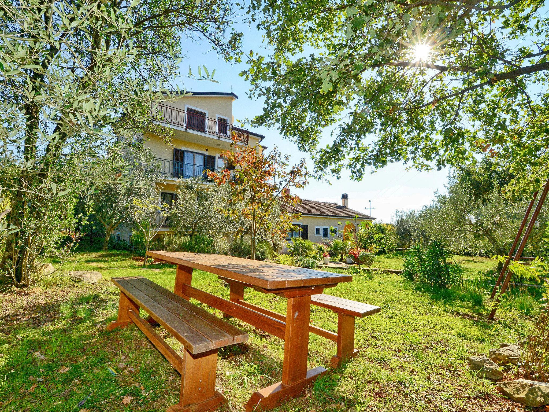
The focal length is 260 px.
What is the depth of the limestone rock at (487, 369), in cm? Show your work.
Edges: (468, 356), (500, 379)
Real size ~ 41.9 cm
Size in pixels = sqrt((500 - 468)**2 + (379 - 356)**2) = 39 px
Depth = focal length * real size / size in pixels = 260 * 41.9 / 39 = 279.3 cm
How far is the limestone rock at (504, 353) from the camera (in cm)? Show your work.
Edges: (488, 353), (520, 353)
Real size ~ 36.6 cm
Size in pixels = 520 - 488 = 32 px
Depth = focal length * real size / size in pixels = 260 * 36.6 / 32 = 297.4 cm
